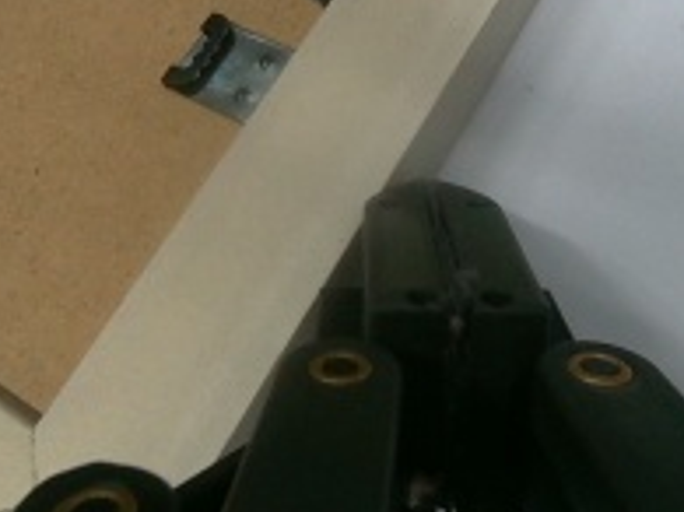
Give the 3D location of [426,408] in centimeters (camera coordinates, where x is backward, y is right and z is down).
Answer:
(-7.8, 0.9, 1.5)

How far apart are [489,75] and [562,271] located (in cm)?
3.5

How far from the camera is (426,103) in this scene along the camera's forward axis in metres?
0.093

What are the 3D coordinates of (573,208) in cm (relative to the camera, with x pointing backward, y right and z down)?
(-11.5, 3.5, -0.7)

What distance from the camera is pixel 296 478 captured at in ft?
0.193

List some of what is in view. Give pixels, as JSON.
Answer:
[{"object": "small metal hanger clip", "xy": [229, 71]}]

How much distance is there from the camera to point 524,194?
117 millimetres

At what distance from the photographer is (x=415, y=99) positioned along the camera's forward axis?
94 millimetres

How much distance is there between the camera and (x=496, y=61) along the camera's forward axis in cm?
12.3

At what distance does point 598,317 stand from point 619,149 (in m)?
0.027

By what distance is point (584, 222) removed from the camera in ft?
0.374

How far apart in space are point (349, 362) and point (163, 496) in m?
0.021

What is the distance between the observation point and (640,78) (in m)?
0.121

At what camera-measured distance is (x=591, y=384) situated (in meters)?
0.069

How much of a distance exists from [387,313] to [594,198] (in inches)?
2.14
